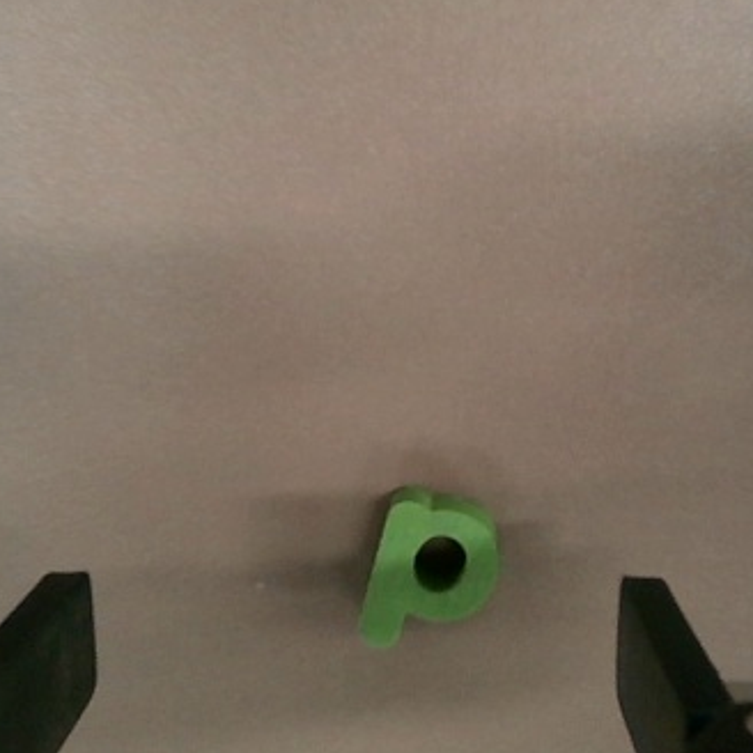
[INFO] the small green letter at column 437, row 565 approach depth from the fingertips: 1.7 cm
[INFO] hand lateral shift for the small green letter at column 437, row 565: 1.6 cm to the right
